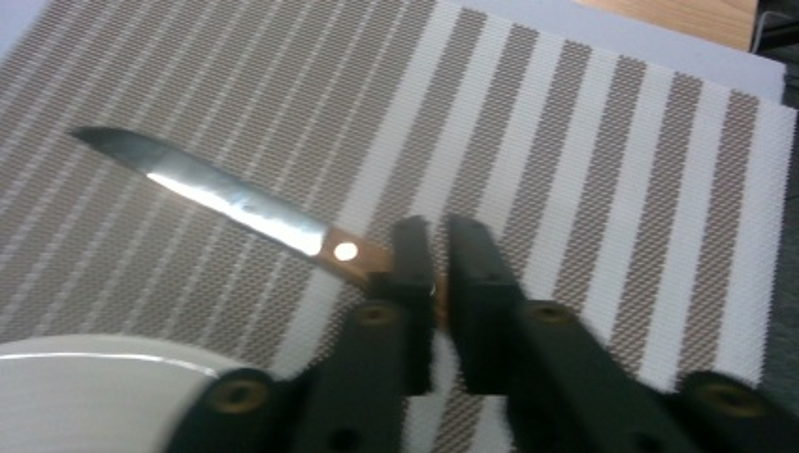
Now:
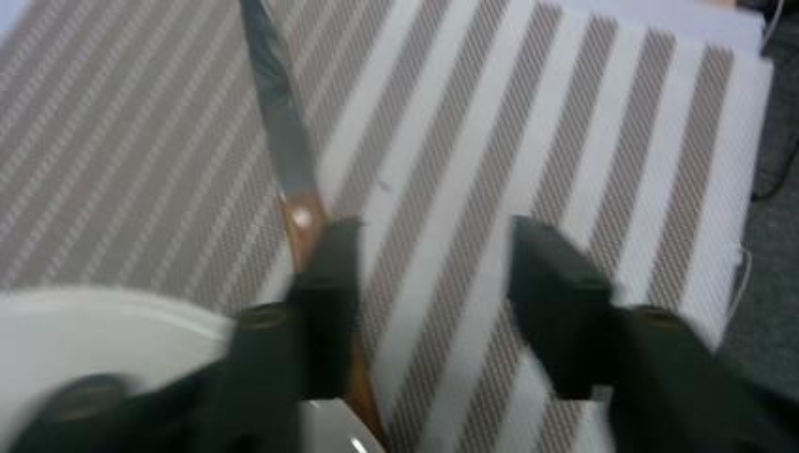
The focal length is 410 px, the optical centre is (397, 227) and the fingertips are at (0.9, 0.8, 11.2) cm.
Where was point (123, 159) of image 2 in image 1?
[124, 206]
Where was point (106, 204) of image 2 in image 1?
[108, 252]
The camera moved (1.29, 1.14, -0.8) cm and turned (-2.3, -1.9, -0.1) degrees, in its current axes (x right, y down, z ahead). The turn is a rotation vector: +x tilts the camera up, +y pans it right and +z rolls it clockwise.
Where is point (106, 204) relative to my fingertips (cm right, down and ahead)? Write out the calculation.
In image 1: (108, 252)
Lens distortion: small
Corrected for the turn = (108, 252) rotated by (2.3, 1.9, 0.1) degrees = (128, 235)
Parallax in y = 235 − 204 = 31 px
Pixels from centre = 235 − 227 = 8 px
Depth = (focal length × move down − pixels from centre × move ahead) ÷ parallax = (410 × 1.14 − 8 × (-0.8)) ÷ 31 = (467.4 − (-6.4)) ÷ 31 = 473.8 ÷ 31 = 15.3 cm
Right of the camera = (x − centre x) × depth ÷ focal length = (106 − 397) × 15.3 ÷ 410 = -10.9 cm
Down from the camera = (y − centre y) × depth ÷ focal length = (204 − 227) × 15.3 ÷ 410 = -0.9 cm
Offset = (right, down, depth) − fingertips = (-10.9, -0.9, 15.3) − (0.9, 0.8, 11.2) = (-11.8, -1.7, 4.1) cm
Is that point where the fingertips would close? no
